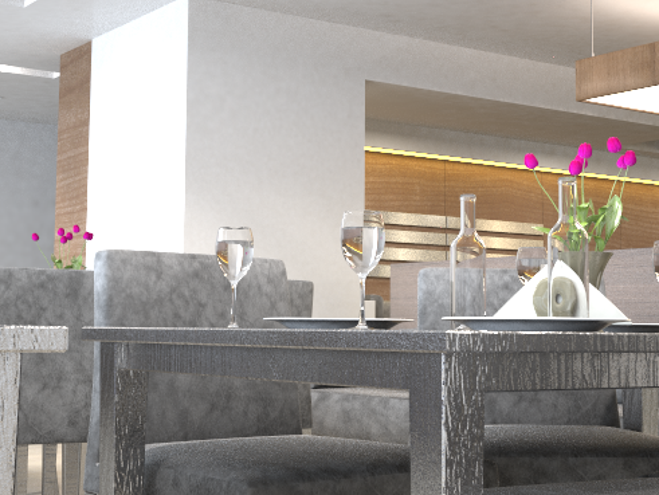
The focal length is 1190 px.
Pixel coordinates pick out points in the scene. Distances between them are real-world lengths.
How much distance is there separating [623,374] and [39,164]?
10.1 metres

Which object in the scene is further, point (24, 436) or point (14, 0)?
point (14, 0)

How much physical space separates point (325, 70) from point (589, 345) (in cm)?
610

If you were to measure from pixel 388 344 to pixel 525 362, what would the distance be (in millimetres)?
149

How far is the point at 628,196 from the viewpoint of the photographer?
10640mm

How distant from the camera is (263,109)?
6.86 meters

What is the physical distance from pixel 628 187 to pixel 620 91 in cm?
454

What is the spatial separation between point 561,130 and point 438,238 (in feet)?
4.12

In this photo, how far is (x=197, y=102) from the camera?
6608mm

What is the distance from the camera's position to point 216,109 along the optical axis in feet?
21.9

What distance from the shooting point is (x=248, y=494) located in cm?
149

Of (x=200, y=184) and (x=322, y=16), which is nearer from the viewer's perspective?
(x=200, y=184)

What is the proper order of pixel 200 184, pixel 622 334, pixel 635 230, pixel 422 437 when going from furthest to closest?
pixel 635 230
pixel 200 184
pixel 622 334
pixel 422 437

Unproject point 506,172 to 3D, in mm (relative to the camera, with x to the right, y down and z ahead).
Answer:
(1451, -619, 9771)

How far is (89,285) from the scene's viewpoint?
2.61 meters

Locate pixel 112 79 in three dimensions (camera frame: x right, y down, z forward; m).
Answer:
(-1.36, -1.05, 7.36)

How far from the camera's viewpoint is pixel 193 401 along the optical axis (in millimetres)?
1931

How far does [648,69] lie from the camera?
6.12 meters

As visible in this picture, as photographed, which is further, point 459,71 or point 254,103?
point 459,71

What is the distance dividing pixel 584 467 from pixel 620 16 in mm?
5579

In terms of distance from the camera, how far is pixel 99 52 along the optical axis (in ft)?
24.7

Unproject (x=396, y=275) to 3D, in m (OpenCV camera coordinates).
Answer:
(0.37, 0.16, 6.63)

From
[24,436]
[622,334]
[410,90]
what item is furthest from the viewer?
[410,90]
